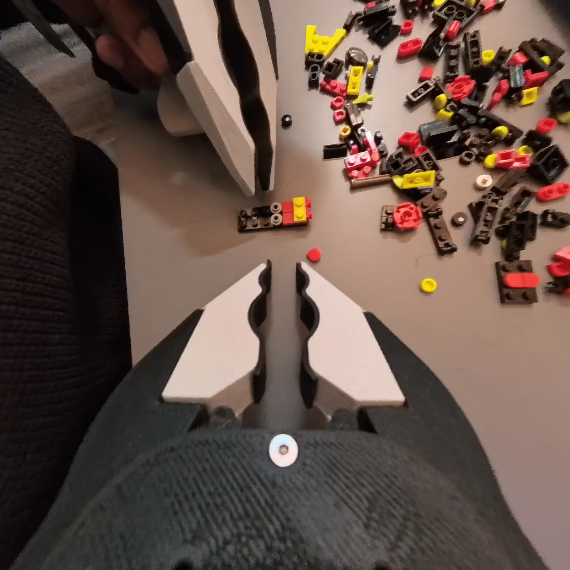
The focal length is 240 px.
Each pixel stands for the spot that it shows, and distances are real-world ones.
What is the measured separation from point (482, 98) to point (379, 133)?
0.223ft

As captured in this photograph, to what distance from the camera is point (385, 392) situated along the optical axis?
0.214ft

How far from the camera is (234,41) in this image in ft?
0.427

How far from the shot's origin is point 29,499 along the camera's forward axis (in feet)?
0.399

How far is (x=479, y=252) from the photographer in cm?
14.2

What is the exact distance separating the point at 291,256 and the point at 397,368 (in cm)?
10.4

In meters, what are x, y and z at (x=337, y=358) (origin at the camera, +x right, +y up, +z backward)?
(0.016, -0.023, -0.075)

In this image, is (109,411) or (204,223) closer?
(109,411)

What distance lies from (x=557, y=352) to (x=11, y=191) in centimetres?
29.7

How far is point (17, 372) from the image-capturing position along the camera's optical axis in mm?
117

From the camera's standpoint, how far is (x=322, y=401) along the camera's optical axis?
72mm

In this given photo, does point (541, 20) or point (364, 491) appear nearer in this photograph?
point (364, 491)

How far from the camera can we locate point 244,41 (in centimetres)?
12.9

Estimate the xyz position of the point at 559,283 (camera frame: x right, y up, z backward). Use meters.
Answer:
(0.148, 0.001, -0.129)

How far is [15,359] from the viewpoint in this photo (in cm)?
11.7

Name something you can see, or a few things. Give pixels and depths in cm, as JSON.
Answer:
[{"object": "grey table", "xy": [451, 338], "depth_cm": 13.7}, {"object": "assembly", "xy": [274, 214], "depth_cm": 16.1}]

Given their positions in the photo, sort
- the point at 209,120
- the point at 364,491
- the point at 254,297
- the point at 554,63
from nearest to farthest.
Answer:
the point at 364,491 < the point at 254,297 < the point at 209,120 < the point at 554,63

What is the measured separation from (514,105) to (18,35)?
239.4 centimetres
